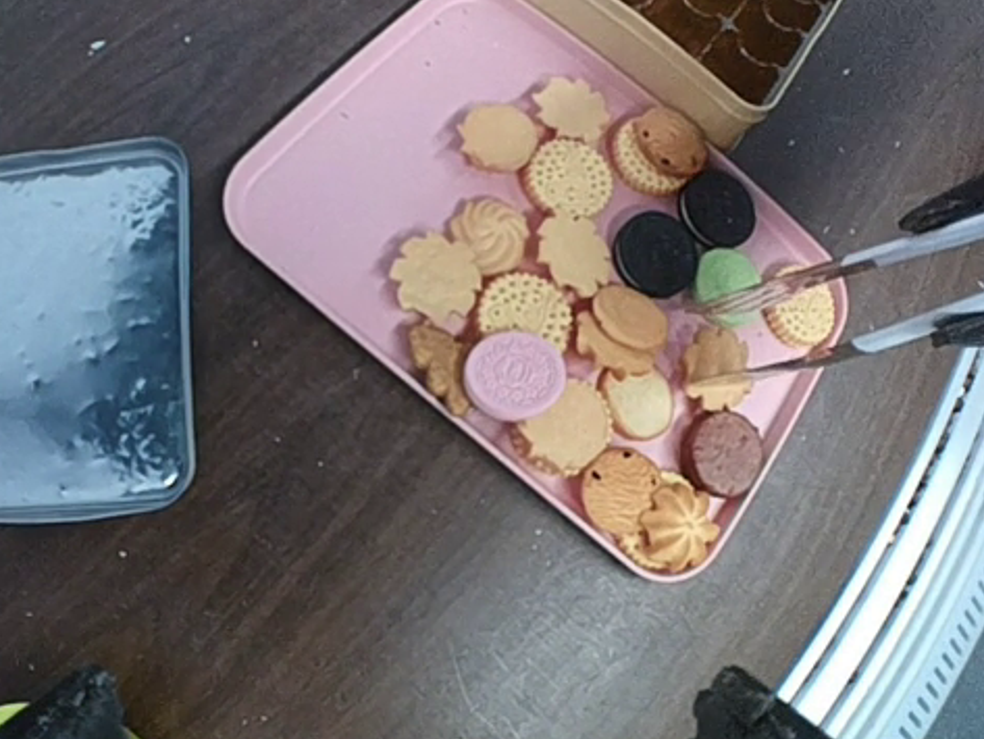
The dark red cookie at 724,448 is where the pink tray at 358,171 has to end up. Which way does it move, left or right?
right
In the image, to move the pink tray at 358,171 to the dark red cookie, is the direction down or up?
down
